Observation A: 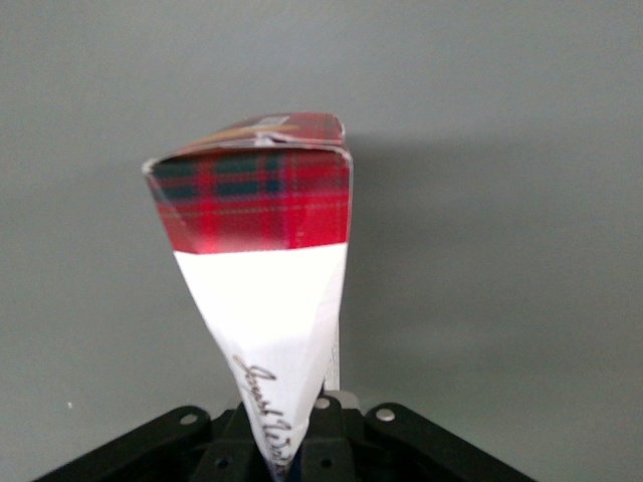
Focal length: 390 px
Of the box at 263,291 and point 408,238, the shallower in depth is the box at 263,291.
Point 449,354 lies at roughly 36.3 cm from the camera.
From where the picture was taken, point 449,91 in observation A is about 26.8 cm away.
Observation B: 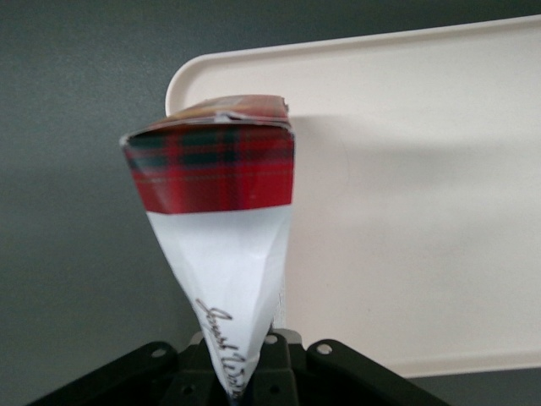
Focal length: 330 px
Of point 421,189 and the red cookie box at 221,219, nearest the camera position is the red cookie box at 221,219.
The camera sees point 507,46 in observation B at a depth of 22.3 cm.
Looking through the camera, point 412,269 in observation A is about 32.5 cm away.
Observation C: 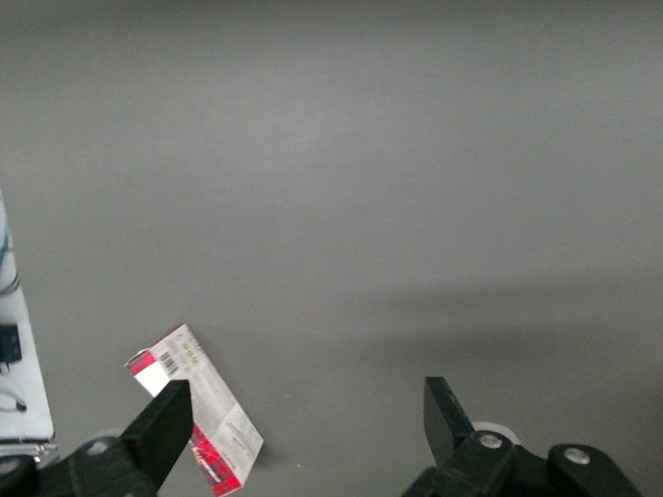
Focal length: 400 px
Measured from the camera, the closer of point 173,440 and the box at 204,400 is point 173,440.
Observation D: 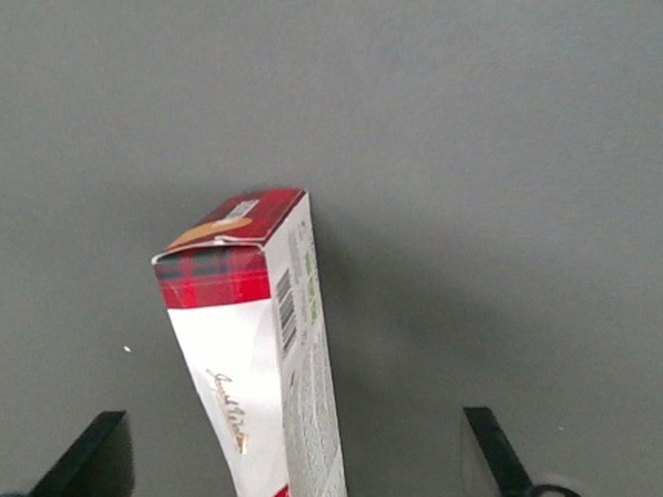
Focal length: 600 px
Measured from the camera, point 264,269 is 21.2 cm away.
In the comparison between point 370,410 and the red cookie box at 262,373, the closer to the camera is the red cookie box at 262,373.
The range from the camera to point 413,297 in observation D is 31.0 cm.
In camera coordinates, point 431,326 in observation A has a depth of 34.9 cm.
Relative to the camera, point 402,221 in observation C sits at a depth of 52.9 cm.
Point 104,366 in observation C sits 61.5 cm from the camera.
